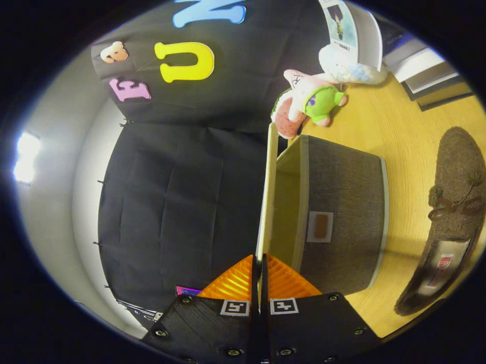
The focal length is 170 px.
Measured from the camera, the surface at [168, 178] sits behind the surface at [310, 131] by 22.5 inches.
In this photo, of the surface at [176, 124] and the storage box at [343, 212], the more distant one is the surface at [176, 124].
Going straight from the storage box at [343, 212] to the surface at [135, 257] covers 52.5 inches.
The surface at [385, 232] lies at a distance from the surface at [176, 124] of about 56.4 inches.
Of the surface at [135, 257] and the surface at [345, 278], the camera is closer to the surface at [345, 278].
Looking through the camera, the surface at [364, 173] is about 7.6 inches away.
The distance between the lens and the surface at [385, 232] is 6.9 inches.
